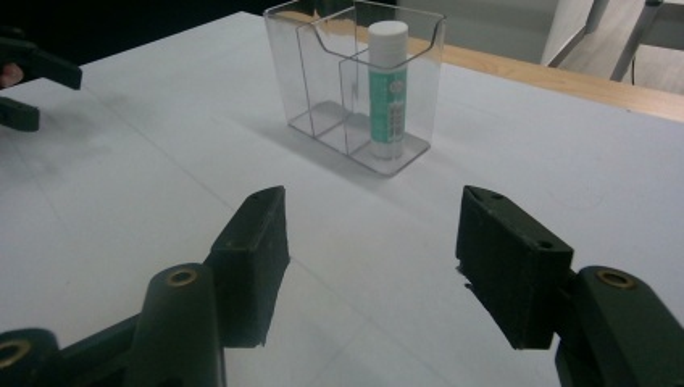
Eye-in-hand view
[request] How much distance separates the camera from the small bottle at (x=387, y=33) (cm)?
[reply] 21.5 cm.
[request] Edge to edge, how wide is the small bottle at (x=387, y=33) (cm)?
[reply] 2.2 cm.
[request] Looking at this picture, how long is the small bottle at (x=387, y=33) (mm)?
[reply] 90 mm.
